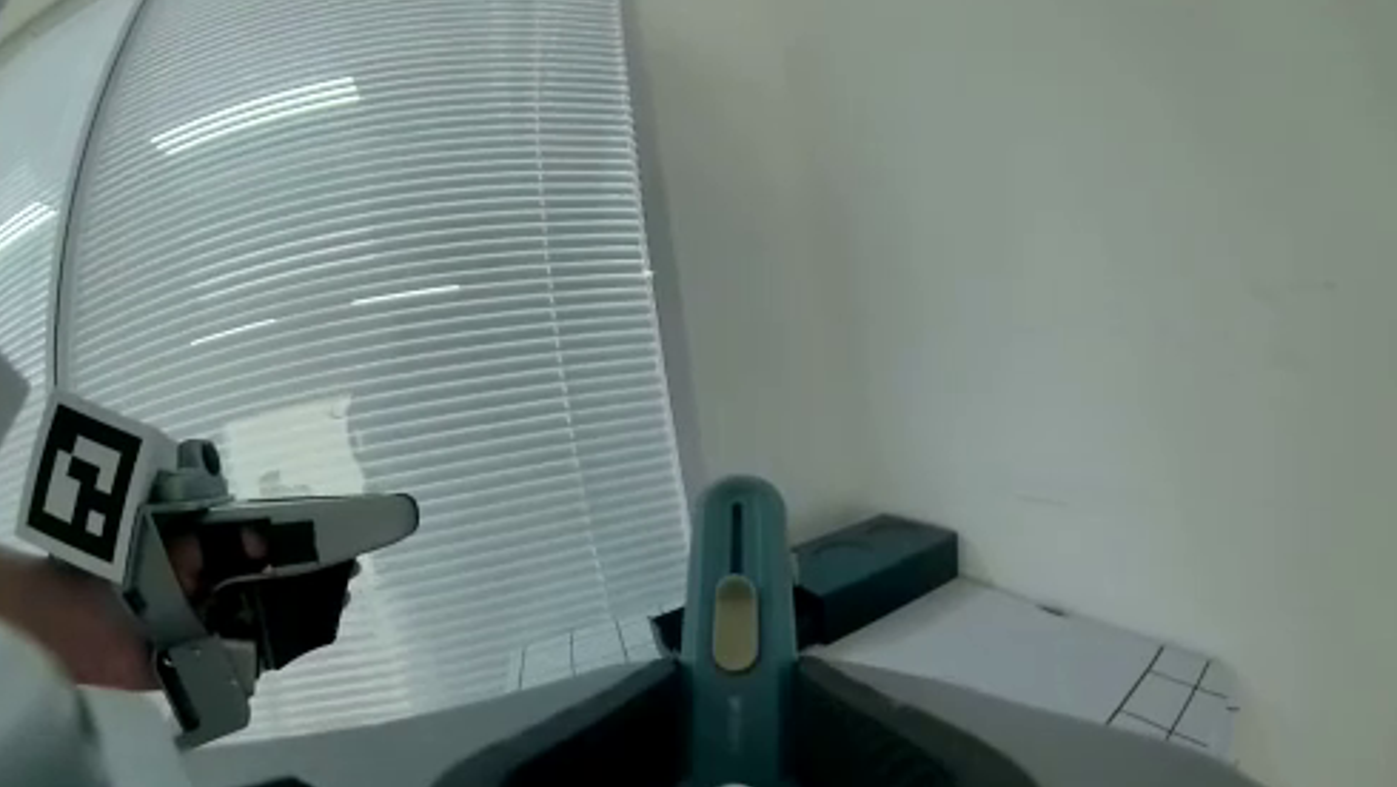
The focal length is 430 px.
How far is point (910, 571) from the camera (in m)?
0.503
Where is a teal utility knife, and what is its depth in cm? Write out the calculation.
Pixel: (742, 648)
Endpoints: (685, 671), (794, 671)
Size in pixels = 794 - 685 = 109 px
True size ~ 2.7 cm
Distance from the camera = focal length * true size / size in pixels = 430 * 2.7 / 109 = 10.7 cm
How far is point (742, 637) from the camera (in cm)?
10.3
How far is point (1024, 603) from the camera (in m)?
0.442
